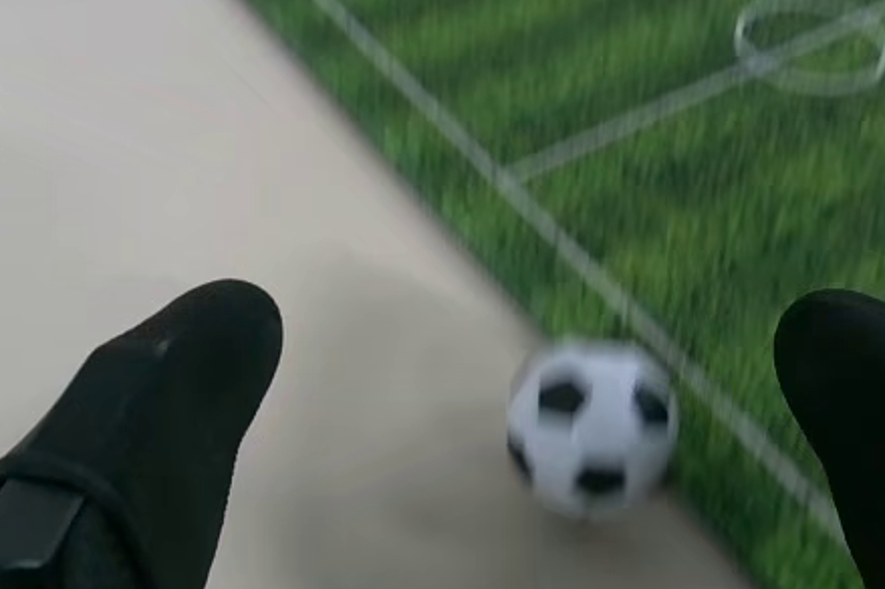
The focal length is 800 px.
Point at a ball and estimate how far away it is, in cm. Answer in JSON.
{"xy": [593, 426], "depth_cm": 10.2}
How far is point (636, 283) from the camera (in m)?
0.127
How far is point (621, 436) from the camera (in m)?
0.102
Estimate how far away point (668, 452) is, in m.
0.104
